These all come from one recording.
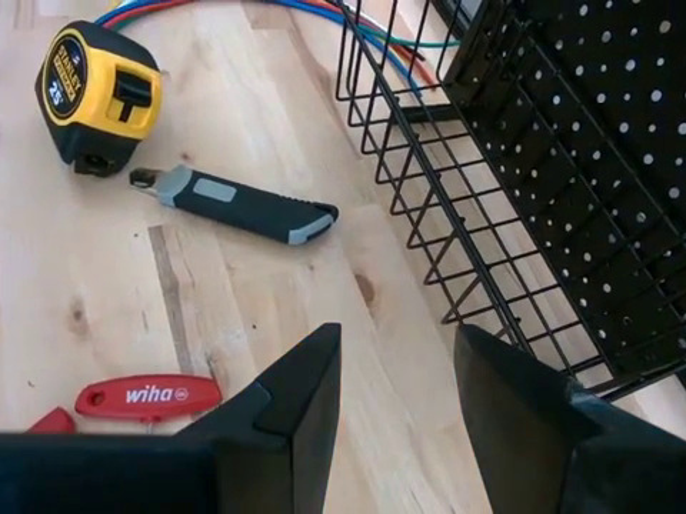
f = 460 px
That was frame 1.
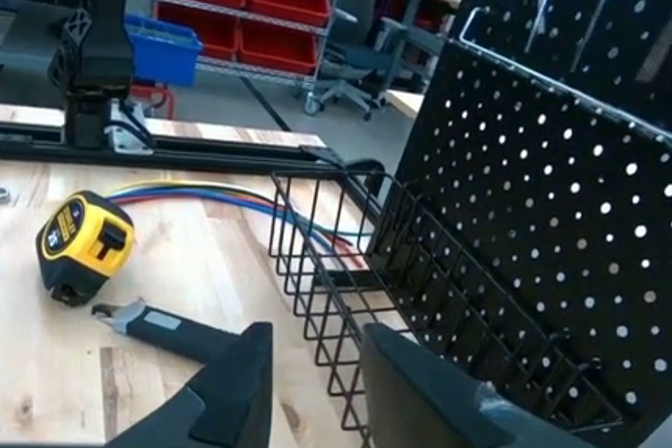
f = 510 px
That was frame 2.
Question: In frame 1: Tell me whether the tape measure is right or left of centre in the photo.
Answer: Left.

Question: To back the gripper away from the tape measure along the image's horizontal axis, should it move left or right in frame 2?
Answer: Right.

